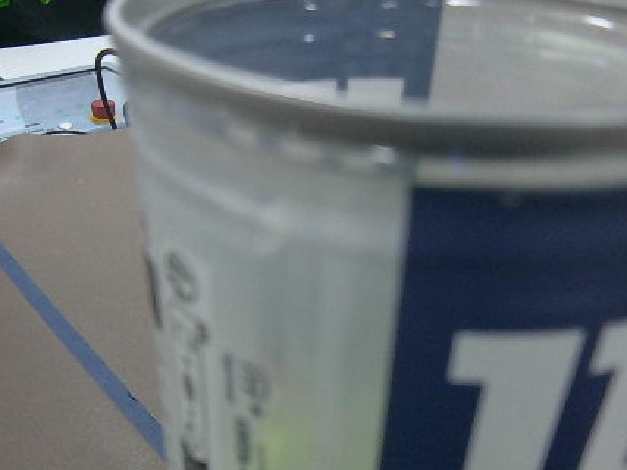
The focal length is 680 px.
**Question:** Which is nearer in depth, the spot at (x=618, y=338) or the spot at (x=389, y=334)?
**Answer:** I'd say the spot at (x=389, y=334).

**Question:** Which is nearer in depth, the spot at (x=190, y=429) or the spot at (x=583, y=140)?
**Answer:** I'd say the spot at (x=583, y=140).

